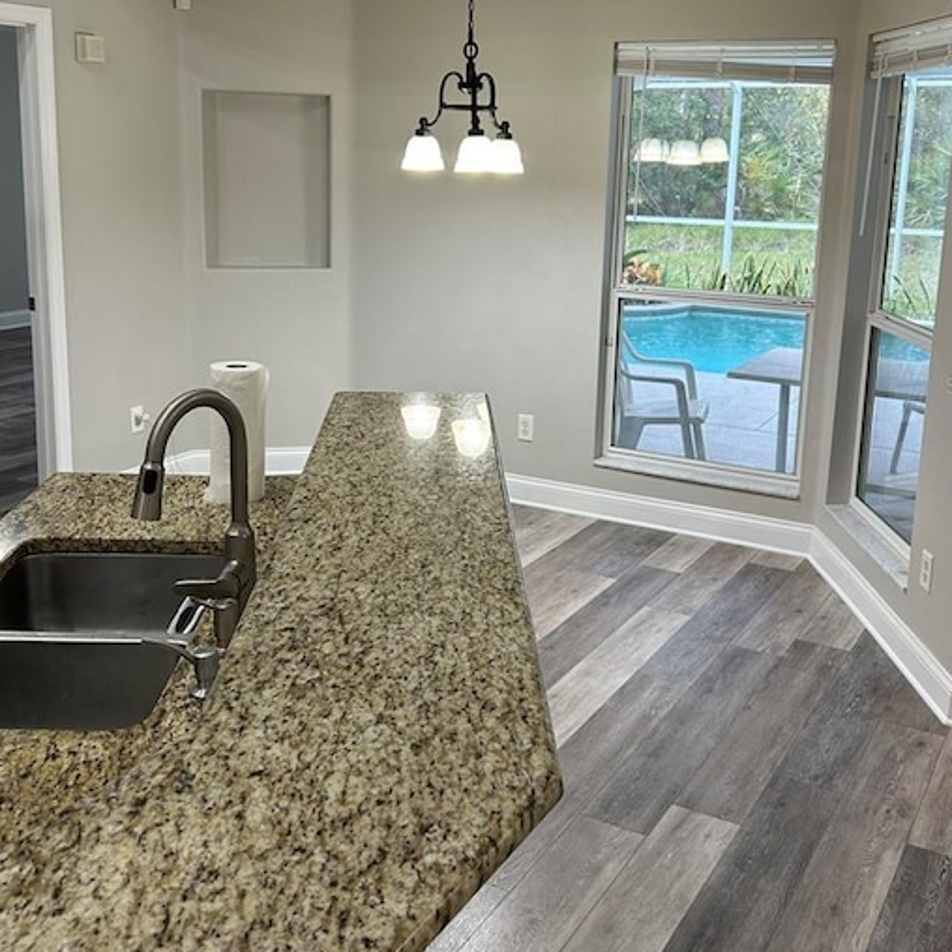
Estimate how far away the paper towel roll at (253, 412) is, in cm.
222.7
